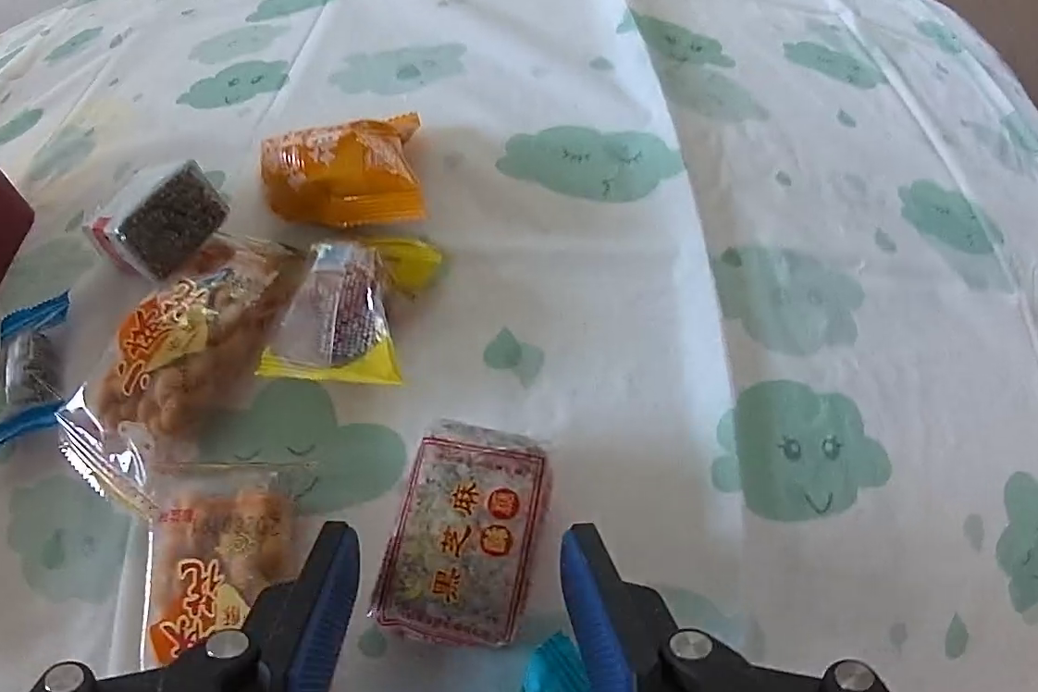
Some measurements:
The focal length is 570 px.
### Quick check: width of the speckled sesame pack at column 468, row 532 (mm)? Just the number.
33

### In the actual world, the blue-ended candy at column 29, row 370 is how far from the speckled sesame pack at column 468, row 532 (mm)? Just the number.
167

### Distance between the orange pack at column 343, row 171 and the yellow-ended candy at column 343, row 319 please
(Unit: mm) Just the number.
50

